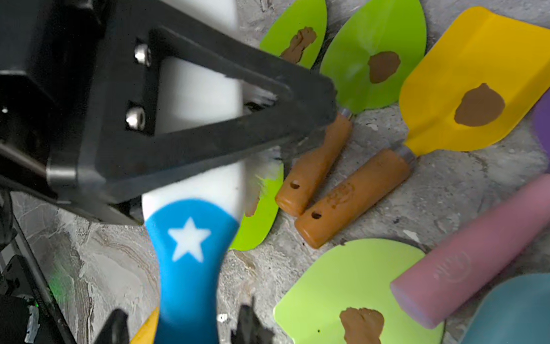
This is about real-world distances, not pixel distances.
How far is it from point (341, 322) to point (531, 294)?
0.094m

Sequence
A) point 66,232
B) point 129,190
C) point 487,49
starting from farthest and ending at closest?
point 66,232, point 487,49, point 129,190

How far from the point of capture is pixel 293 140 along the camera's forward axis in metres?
0.107

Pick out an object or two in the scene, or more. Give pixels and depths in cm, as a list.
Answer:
- brush (192,242): 9.2 cm
- lime-green blade (260,216): 28.7 cm

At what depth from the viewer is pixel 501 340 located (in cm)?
21.3

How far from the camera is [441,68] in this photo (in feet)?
0.889

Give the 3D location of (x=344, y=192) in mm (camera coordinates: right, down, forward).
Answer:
(42, 11, 247)

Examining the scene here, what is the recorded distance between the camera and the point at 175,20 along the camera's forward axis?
0.099 m

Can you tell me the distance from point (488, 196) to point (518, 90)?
0.213 ft

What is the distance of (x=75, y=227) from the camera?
37.7cm

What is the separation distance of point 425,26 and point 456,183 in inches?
4.89

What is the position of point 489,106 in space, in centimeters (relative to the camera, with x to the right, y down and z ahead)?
(13.1, -4.2, 25.8)

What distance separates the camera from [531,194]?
8.85 inches

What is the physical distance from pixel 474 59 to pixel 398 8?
7.0 cm

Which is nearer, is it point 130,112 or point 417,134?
point 130,112

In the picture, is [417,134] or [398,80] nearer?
[417,134]

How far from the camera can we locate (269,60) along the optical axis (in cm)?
10.9

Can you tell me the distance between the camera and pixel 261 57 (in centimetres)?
10.9
